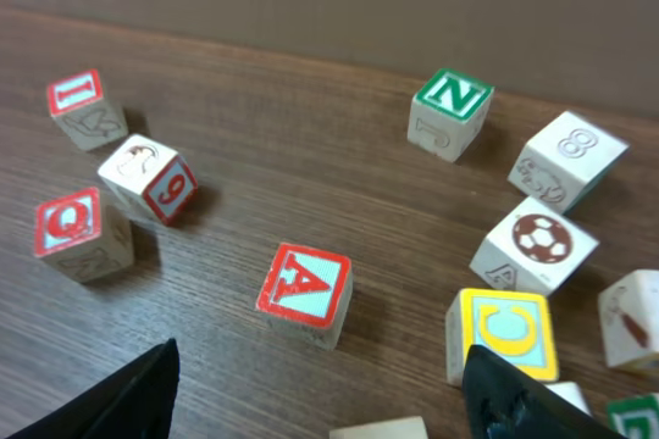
Bucketing x into two bins where bin 0 is the right half, which does the yellow-edged cube at pixel 497,318 fall in, column 1 or column 0? column 0
Which way does the yellow-edged cube at pixel 497,318 travel if it's shoved outward, away from the photo's middle, left or right? right
